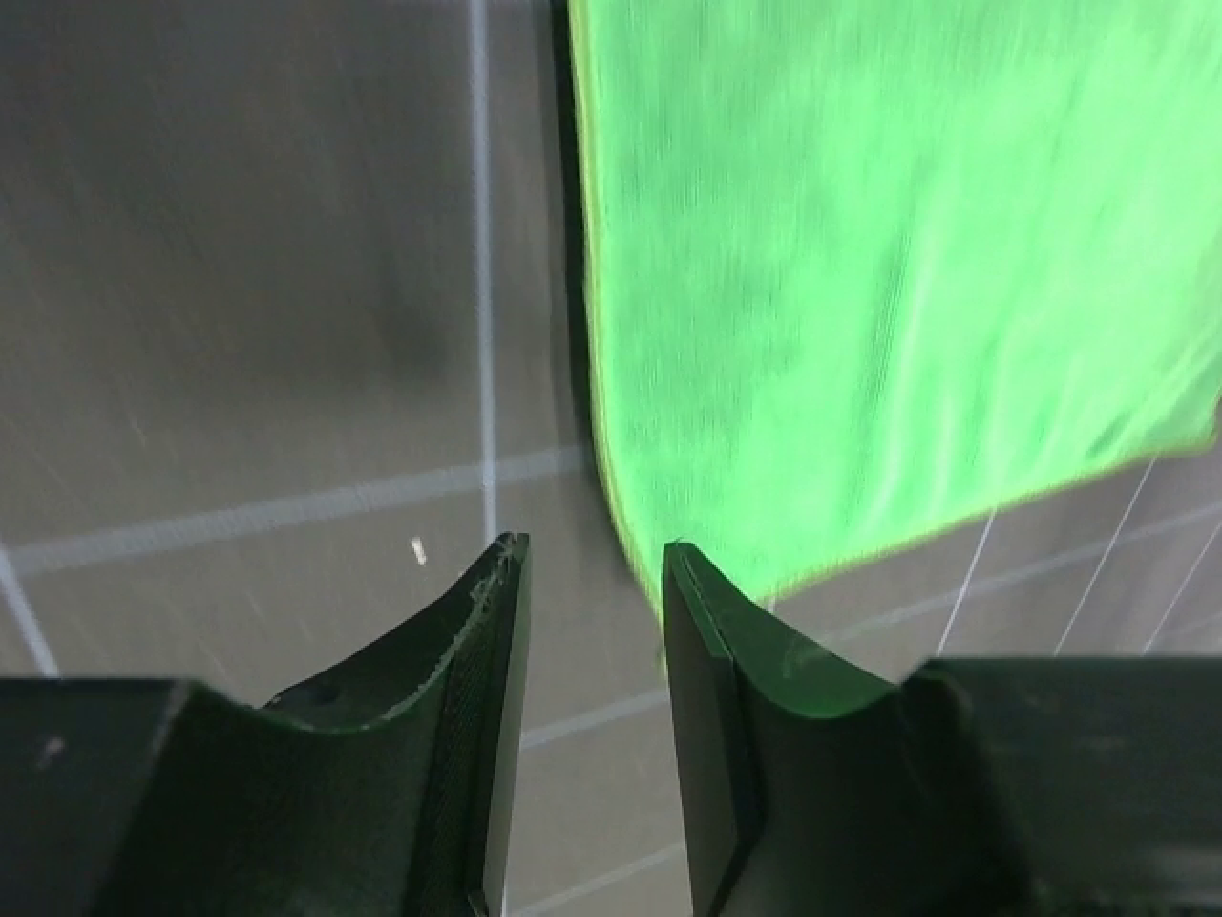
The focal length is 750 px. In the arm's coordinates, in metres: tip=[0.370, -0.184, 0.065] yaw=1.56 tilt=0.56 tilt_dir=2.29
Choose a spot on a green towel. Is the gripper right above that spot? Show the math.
Green towel: pixel (905, 277)
Going straight down, the gripper lands at: (509, 441)
Offset right in the picture ≈ 0.119 m
Offset up in the picture ≈ 0.030 m
Picture right, in the arm's axes = (cos(yaw), sin(yaw)) = (cos(1.56), sin(1.56)) = (0.011, 1.000)
Picture up, in the arm's axes = (-sin(yaw), cos(yaw)) = (-1.000, 0.011)
Move = offset right · picture right + offset up · picture up = 0.119 · (0.011, 1.000) + 0.030 · (-1.000, 0.011) = (-0.029, 0.119) m
New position = tip + move = (0.370, -0.184) + (-0.029, 0.119) = (0.341, -0.065) m
Length of the move = √((-0.029)² + 0.119²) = 0.122 m
Lined up (within 0.02 m)? 0.122 ≥ 0.02, so no
